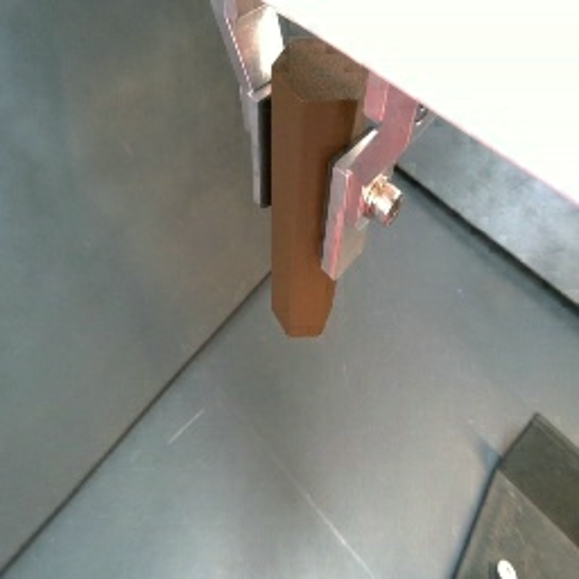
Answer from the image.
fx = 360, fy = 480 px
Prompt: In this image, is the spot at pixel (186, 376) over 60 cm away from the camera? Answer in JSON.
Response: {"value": false}

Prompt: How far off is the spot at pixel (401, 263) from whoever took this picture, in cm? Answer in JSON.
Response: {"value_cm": 33.0}

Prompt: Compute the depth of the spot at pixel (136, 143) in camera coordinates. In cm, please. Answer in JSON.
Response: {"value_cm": 23.8}

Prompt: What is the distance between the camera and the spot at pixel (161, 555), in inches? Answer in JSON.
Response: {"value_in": 8.8}

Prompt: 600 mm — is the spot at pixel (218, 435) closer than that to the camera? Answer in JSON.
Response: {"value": true}

